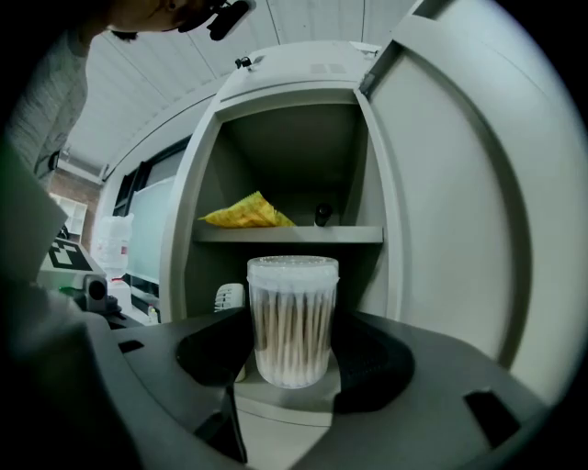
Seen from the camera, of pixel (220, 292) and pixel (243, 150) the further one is pixel (243, 150).
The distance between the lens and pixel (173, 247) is 144 mm.
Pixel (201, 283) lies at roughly 213 mm from the camera.
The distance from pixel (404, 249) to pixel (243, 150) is 402 mm.
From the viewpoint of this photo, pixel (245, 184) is 378 mm away.
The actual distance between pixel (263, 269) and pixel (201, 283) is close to 222 mm.
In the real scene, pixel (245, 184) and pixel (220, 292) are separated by 324 mm, point to point.
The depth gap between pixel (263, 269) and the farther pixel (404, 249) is 34 mm.
